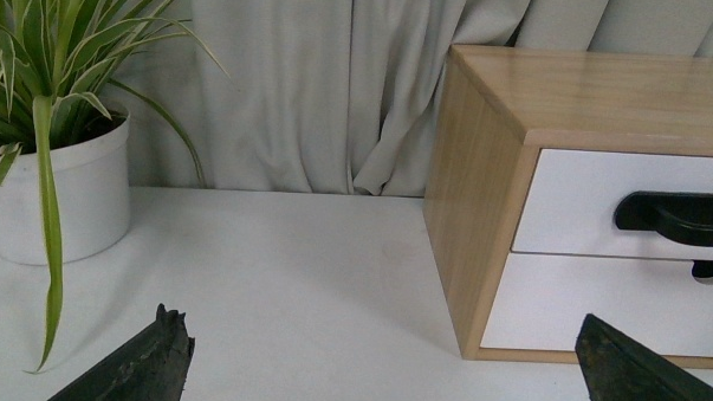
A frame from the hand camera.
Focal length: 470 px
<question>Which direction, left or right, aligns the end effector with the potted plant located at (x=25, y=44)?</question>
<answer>With the gripper as reference, the potted plant located at (x=25, y=44) sits to the left.</answer>
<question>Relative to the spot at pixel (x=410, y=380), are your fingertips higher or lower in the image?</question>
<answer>In the image, the fingertips appear higher than the spot at pixel (x=410, y=380).</answer>
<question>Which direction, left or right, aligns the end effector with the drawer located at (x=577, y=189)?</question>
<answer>With the gripper as reference, the drawer located at (x=577, y=189) sits to the right.</answer>
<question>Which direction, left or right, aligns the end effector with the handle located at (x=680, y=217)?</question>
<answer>With the gripper as reference, the handle located at (x=680, y=217) sits to the right.</answer>
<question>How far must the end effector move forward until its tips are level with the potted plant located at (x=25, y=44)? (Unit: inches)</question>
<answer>Moving straight along its axis, the tool tip reaches the level of the potted plant located at (x=25, y=44) after 12.1 in.</answer>
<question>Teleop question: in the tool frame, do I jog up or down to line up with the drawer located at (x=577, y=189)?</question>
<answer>In the end effector's frame, pointing straight at the drawer located at (x=577, y=189) requires the gripper to move down.</answer>
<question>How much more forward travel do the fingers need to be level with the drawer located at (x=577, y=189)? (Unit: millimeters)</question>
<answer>Along the tool axis, the drawer located at (x=577, y=189) sits beyond the tool tip by 208 mm.</answer>
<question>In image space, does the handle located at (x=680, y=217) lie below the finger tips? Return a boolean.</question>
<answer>False.</answer>
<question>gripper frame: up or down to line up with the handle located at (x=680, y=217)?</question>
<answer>In the gripper frame, pointing straight at the handle located at (x=680, y=217) requires the gripper to move down.</answer>
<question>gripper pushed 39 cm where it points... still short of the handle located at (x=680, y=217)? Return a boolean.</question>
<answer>false</answer>
